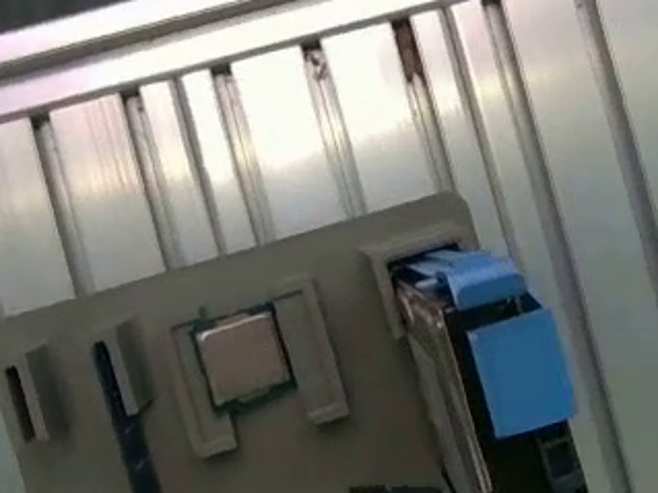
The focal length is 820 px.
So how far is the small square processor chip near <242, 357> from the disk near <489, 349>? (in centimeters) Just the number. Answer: 15.9
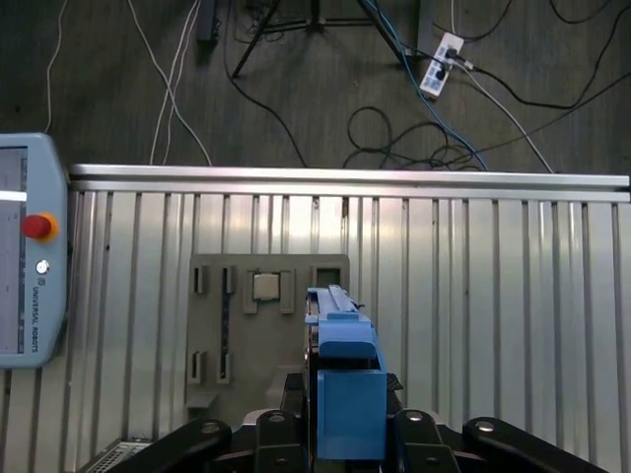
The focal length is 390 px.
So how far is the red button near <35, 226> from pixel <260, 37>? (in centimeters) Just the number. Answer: 120.6
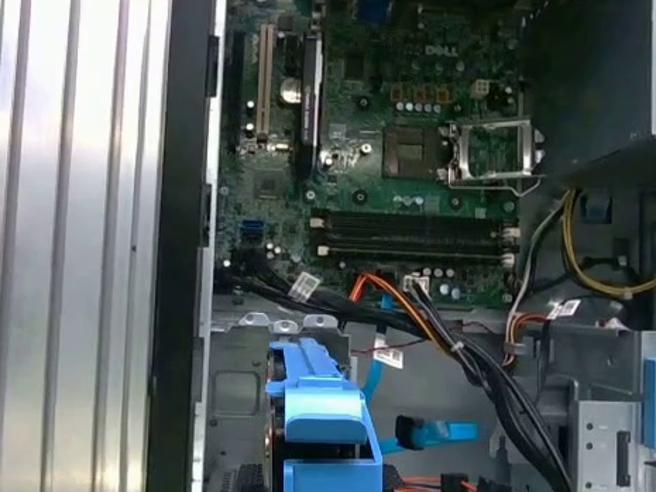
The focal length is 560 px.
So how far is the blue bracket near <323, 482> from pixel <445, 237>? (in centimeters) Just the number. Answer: 34.0
